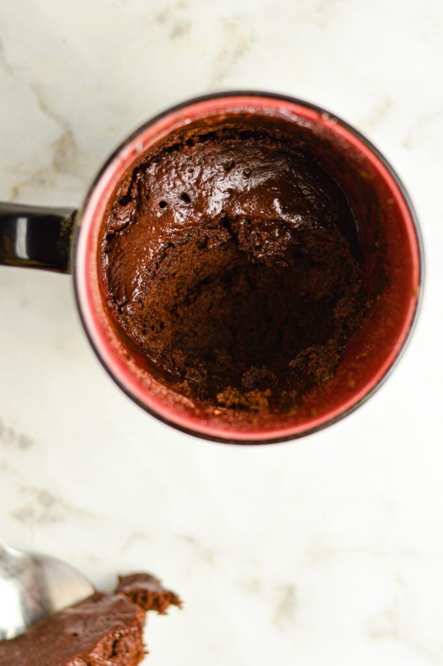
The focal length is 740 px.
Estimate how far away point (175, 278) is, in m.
0.190
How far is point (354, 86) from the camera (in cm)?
21.9
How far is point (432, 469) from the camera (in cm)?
23.3
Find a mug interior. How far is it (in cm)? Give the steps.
Location: (378, 264)
Edges: (125, 389), (391, 170)
Size in the image = √((391 - 125)² + (389 - 170)²) = 345 px
Actual size ≈ 7.8 cm
Distance = focal length × actual size / size in the image = 740 × 7.8 / 345 = 16.7 cm
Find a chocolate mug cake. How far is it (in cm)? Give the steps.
Location: (235, 264)
Edges: (183, 130), (289, 408)
Size in the image = √((289 - 183)² + (408 - 130)²) = 298 px
Actual size ≈ 7.5 cm
Distance = focal length × actual size / size in the image = 740 × 7.5 / 298 = 18.6 cm
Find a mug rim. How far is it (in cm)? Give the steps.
Location: (323, 116)
Edges: (216, 94), (285, 441)
Size in the image = √((285 - 216)² + (441 - 94)²) = 354 px
Actual size ≈ 7.9 cm
Distance = focal length × actual size / size in the image = 740 × 7.9 / 354 = 16.5 cm
